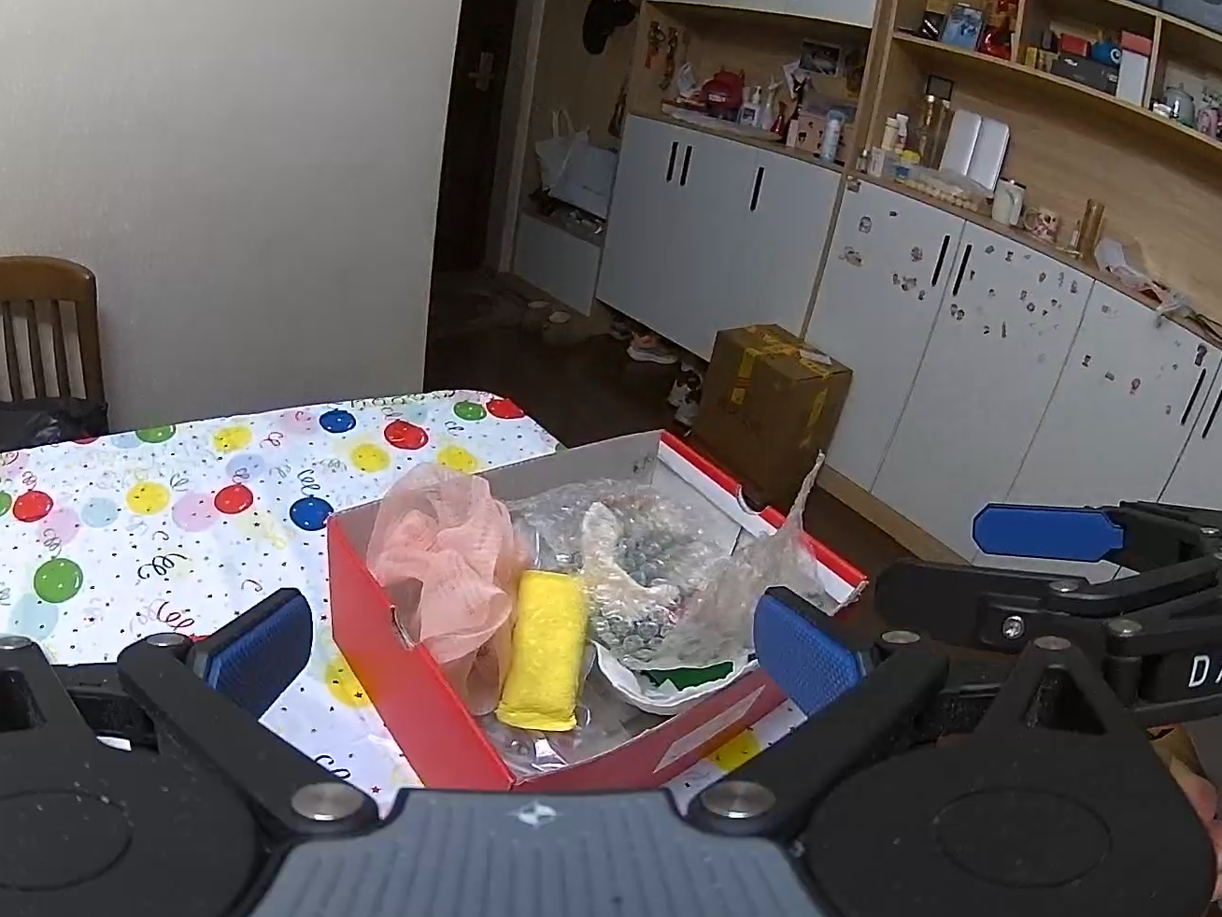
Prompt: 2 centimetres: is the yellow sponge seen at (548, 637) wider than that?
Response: Yes.

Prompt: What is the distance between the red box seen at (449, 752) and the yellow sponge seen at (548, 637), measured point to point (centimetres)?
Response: Approximately 8.3 centimetres.

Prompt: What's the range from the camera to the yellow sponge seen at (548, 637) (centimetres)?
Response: Approximately 36.8 centimetres.

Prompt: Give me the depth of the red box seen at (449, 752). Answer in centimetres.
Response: Approximately 32.1 centimetres.

